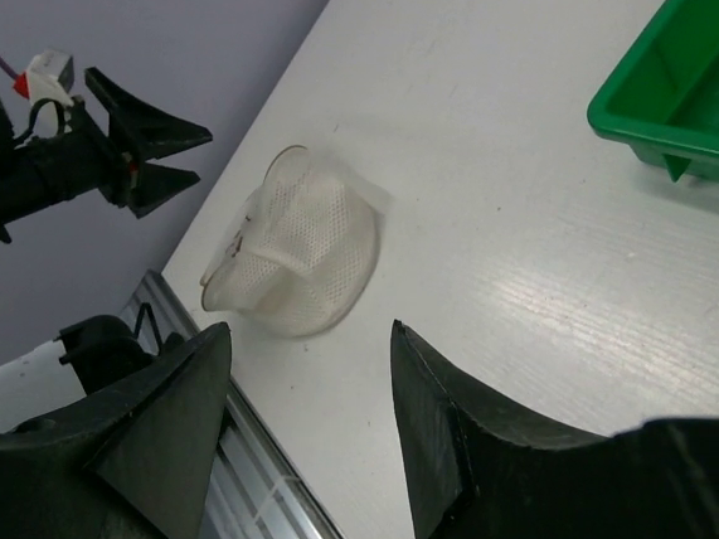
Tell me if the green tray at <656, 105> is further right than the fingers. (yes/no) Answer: yes
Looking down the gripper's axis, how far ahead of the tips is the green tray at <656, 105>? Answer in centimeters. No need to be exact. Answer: 21 centimeters
